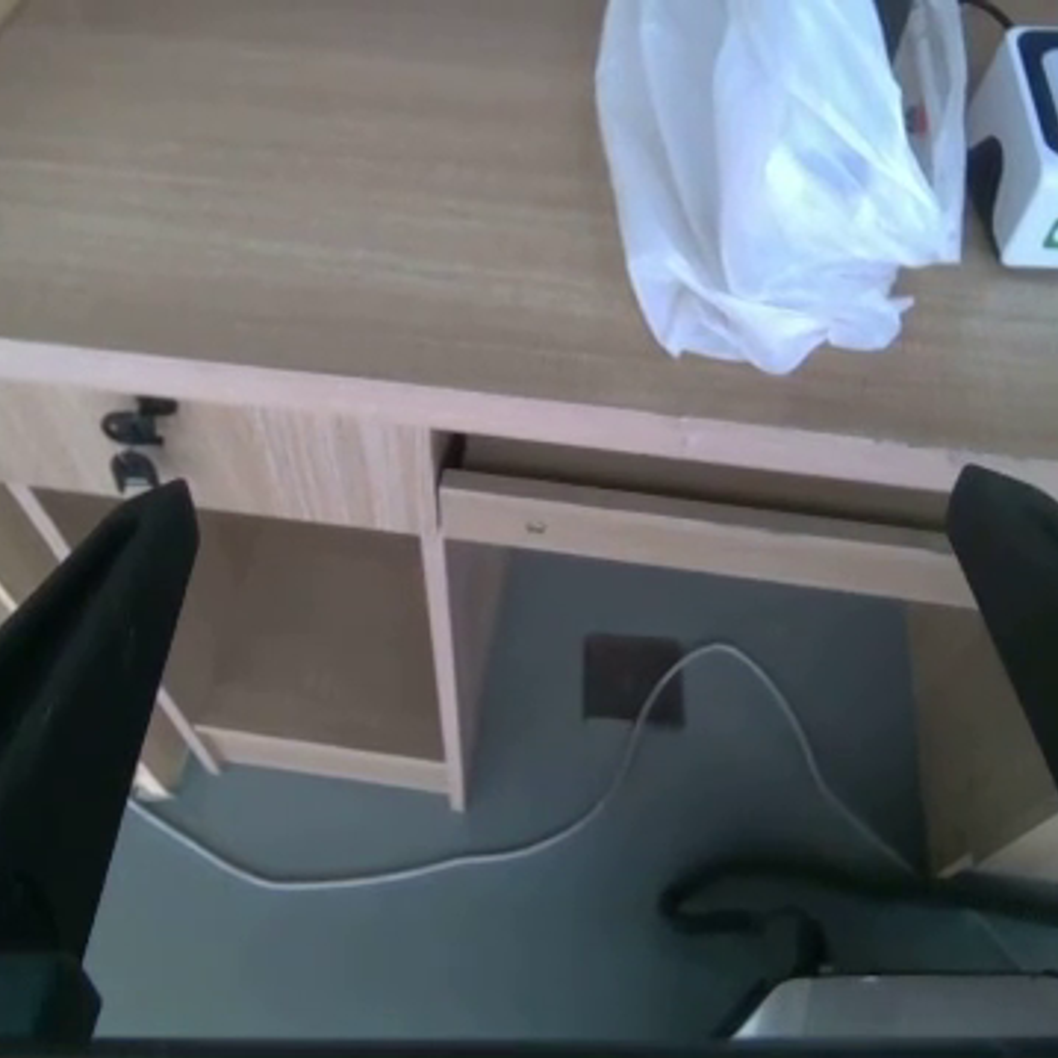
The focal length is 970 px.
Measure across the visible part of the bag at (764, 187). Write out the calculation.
Physical size ≈ 15.3 cm
Opposite edges: (614, 187), (962, 187)
Apparent size = 962 - 614 = 348 px
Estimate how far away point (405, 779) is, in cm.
99.3
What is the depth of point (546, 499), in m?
0.512
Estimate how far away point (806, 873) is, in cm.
96.9
